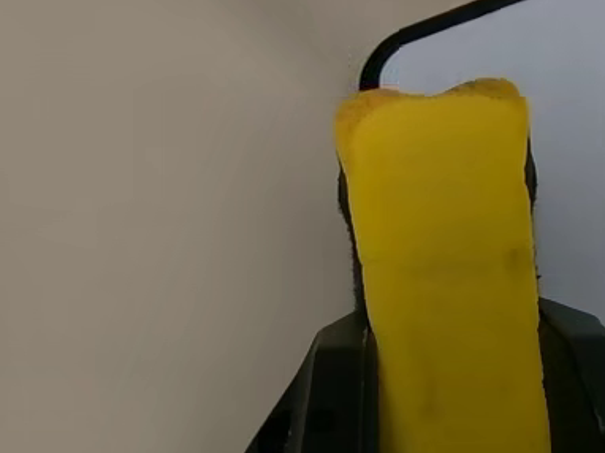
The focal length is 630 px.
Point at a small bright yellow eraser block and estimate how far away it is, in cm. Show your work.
Position in the image: (433, 163)
Endpoints: (365, 298), (536, 286)
Apparent size = √((536 - 365)² + (298 - 286)²) = 171 px
True size ≈ 2.3 cm
Depth = focal length · true size / apparent size = 630 · 2.3 / 171 = 8.5 cm
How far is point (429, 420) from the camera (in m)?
0.081
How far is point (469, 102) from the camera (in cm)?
9.1
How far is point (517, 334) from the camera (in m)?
0.083
